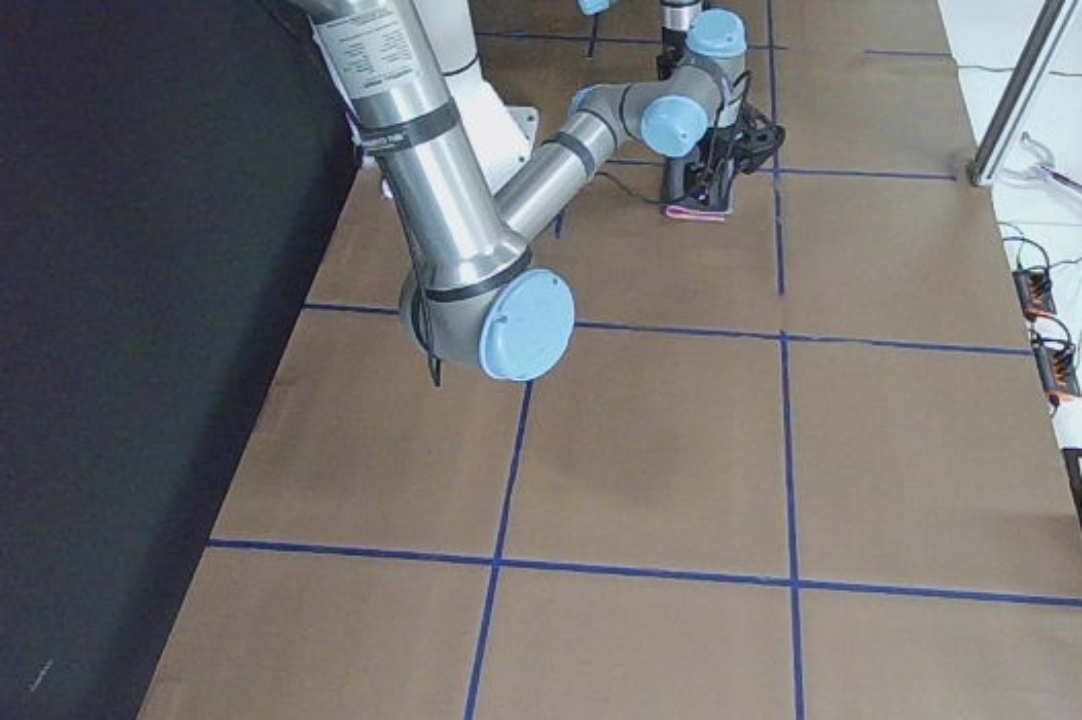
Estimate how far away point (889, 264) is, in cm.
132.7
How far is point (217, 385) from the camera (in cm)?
120.5
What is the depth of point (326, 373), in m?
1.193
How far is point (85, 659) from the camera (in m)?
0.962
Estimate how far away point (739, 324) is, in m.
1.250
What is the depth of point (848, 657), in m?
0.953
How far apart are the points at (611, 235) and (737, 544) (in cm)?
60.0
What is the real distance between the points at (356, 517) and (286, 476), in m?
0.129
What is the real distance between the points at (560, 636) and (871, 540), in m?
0.437
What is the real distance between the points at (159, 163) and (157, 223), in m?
0.077
